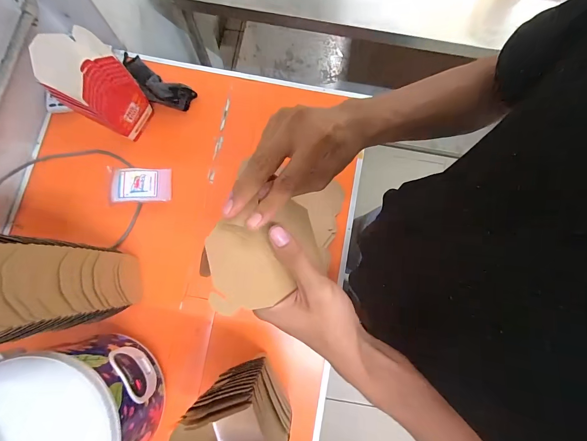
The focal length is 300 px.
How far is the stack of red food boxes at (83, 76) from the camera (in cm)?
60.9
